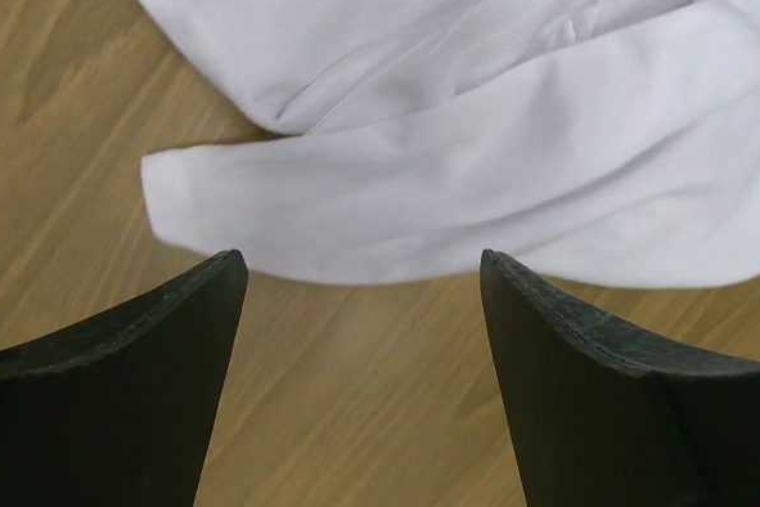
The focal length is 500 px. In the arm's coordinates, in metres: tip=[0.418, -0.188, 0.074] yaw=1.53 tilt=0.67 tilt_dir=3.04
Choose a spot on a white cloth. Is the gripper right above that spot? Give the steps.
White cloth: at (499, 70)
Where the gripper would land: (361, 215)
Gap right in the image: about 0.055 m
Gap up in the image: about 0.056 m
Image right, in the arm's axes = (cos(yaw), sin(yaw)) = (cos(1.53), sin(1.53)) = (0.041, 0.999)
Image up, in the arm's axes = (-sin(yaw), cos(yaw)) = (-0.999, 0.041)
Move = gap right * image right + gap up * image up = 0.055 * (0.041, 0.999) + 0.056 * (-0.999, 0.041) = (-0.054, 0.057) m
Goal = tip + move = (0.418, -0.188) + (-0.054, 0.057) = (0.364, -0.131) m
Length of the move = sqrt((-0.054)^2 + 0.057^2) = 0.079 m
Lined up (within 0.02 m)? 0.079 >= 0.02, so no
